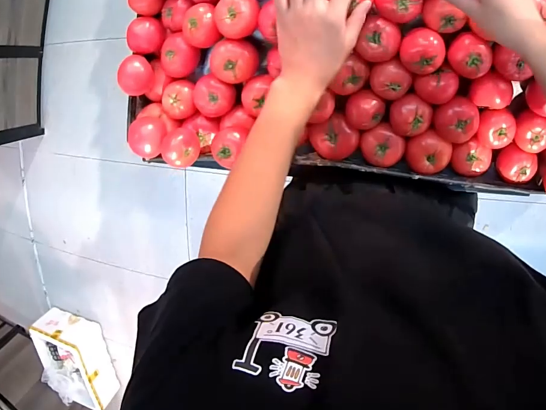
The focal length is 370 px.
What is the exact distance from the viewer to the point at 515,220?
1399 millimetres

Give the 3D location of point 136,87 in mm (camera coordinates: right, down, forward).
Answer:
(-235, -187, 566)

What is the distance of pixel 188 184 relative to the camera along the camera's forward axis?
1.606 metres

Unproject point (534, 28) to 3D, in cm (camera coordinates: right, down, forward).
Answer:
(27.3, -18.5, 28.7)

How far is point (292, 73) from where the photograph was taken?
42.0 centimetres

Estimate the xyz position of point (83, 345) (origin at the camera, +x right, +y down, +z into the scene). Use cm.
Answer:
(-113.9, 83.5, 185.3)

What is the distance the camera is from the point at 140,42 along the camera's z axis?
0.546m

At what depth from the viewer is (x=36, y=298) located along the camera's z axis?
6.943 feet

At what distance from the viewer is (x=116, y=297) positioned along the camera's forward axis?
187.1cm

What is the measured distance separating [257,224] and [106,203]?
1.608 meters

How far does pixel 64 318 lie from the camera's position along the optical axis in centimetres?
196.5

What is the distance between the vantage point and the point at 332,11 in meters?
0.375

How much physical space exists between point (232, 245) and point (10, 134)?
1.739m

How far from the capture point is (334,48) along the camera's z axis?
0.399 m
